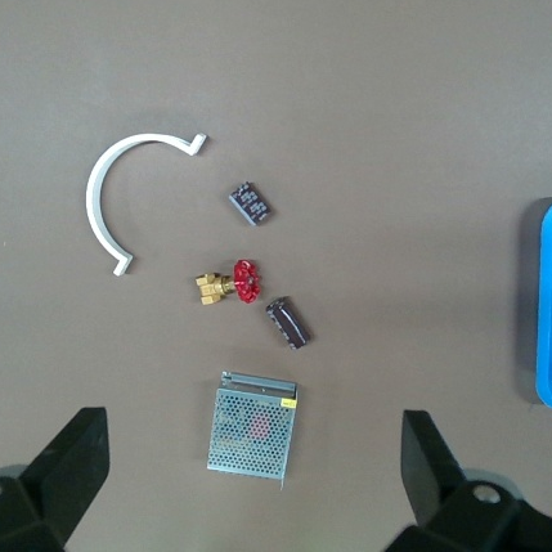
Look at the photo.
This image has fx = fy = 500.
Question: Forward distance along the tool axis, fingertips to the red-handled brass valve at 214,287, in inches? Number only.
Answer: 17.3

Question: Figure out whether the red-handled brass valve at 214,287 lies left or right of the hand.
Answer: left

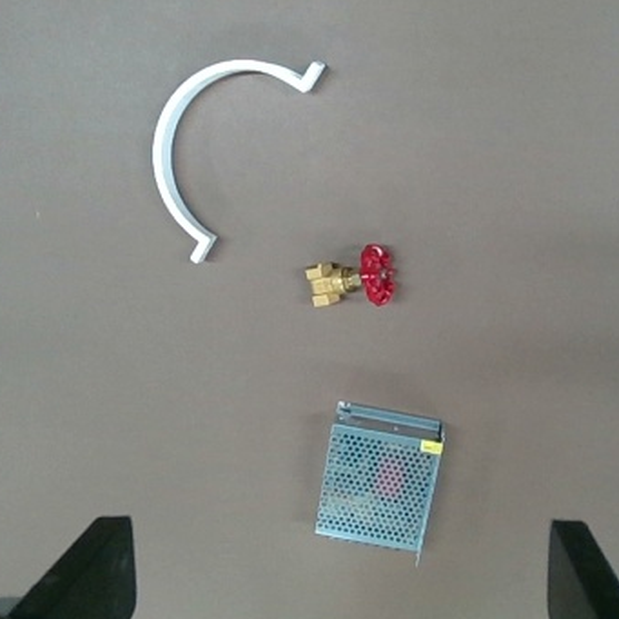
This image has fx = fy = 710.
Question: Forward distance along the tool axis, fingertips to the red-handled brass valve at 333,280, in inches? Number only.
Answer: 17.5

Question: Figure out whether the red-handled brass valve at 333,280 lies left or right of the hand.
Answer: left

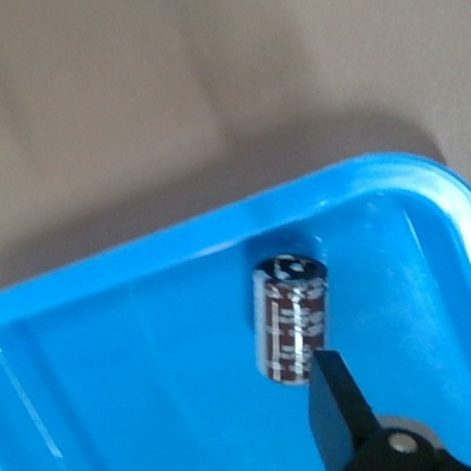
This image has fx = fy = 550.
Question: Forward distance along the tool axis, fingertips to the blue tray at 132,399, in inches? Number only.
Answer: 4.3

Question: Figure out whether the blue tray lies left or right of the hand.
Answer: left

